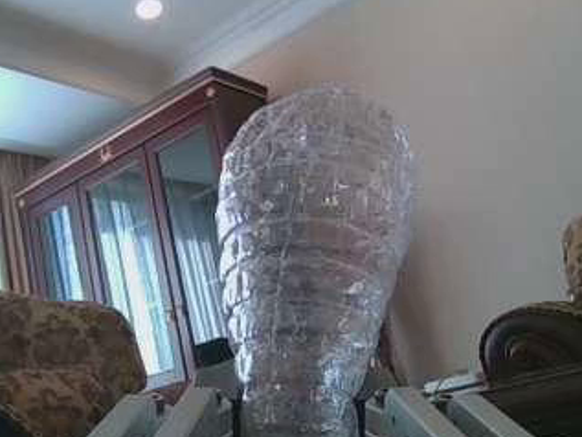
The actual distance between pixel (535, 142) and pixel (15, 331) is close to 1.9 metres.
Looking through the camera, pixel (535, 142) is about 2.7 metres away.
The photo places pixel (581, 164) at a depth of 2.6 metres.
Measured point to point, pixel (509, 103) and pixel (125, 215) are 1.8 metres apart.
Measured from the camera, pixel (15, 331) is 1.7 metres away.
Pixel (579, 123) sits 2.6 metres from the camera.
